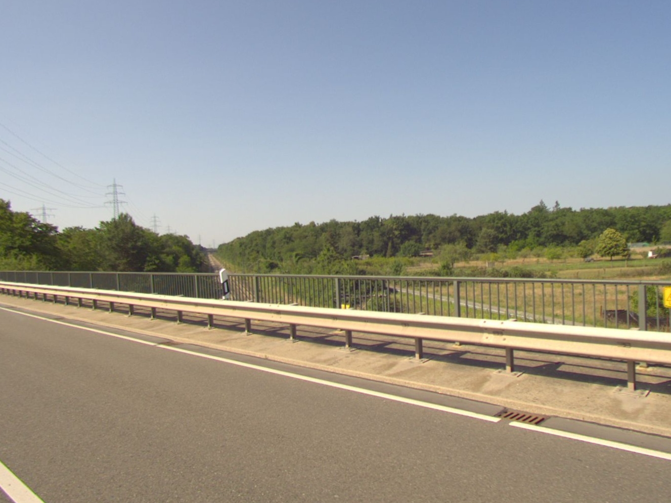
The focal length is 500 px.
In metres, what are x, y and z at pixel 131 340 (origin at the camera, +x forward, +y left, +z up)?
(11.18, 4.41, -1.88)

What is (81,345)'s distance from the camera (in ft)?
35.9

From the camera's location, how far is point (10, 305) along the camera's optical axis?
2319cm

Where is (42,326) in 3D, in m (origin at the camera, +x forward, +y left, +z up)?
(14.90, 8.37, -2.11)

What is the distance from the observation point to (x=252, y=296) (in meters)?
11.0

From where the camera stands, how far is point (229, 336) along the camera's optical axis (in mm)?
10545

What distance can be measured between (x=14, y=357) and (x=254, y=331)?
172 inches

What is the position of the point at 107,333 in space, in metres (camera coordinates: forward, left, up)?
(12.42, 5.46, -1.91)

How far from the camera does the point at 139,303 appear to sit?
13215mm

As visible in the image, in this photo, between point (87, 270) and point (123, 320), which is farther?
point (87, 270)

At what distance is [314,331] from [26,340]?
782 centimetres

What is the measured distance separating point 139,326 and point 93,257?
6776 centimetres

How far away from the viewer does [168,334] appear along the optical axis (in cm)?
1136

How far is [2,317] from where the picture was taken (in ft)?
59.8

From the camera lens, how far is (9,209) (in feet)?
212

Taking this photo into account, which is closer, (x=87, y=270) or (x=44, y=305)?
(x=44, y=305)

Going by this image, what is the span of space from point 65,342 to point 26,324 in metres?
5.37

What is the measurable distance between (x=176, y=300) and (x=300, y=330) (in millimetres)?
6459

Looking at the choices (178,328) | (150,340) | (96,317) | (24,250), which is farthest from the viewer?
(24,250)

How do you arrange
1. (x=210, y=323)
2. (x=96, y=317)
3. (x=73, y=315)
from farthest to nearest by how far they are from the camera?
(x=73, y=315), (x=96, y=317), (x=210, y=323)

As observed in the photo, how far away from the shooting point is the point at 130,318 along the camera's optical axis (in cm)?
1491

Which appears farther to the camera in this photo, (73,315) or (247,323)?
(73,315)

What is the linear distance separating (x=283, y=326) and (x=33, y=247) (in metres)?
56.9
